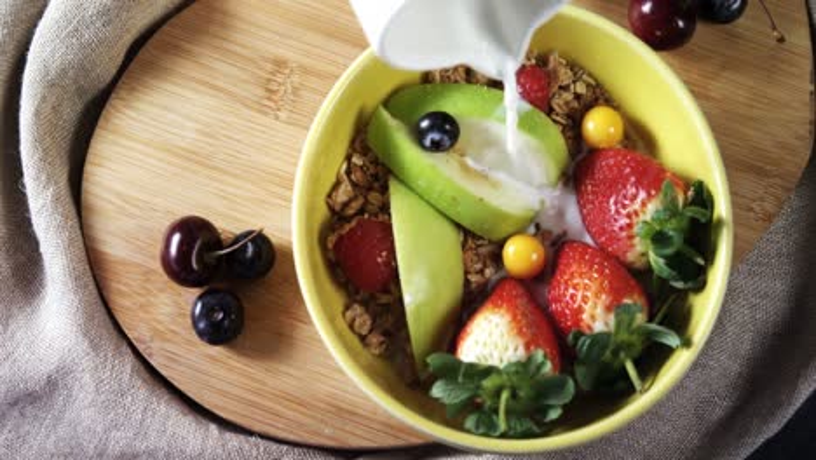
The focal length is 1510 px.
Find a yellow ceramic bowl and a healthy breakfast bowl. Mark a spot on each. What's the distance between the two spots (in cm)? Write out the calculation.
Yellow ceramic bowl: pixel (639, 105), depth ≈ 56.9 cm
Healthy breakfast bowl: pixel (489, 223), depth ≈ 55.2 cm
Difference across the image ≈ 7.3 cm
Depth difference = 56.9 - 55.2 = 1.7 cm
Distance = √(difference across the image² + depth difference²) = √(7.3² + 1.7²) = 7.5 cm
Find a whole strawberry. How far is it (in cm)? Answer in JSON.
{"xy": [504, 368], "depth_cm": 50.4}
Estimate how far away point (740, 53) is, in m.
0.584
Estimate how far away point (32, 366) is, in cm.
60.3
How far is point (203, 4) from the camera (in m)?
0.583
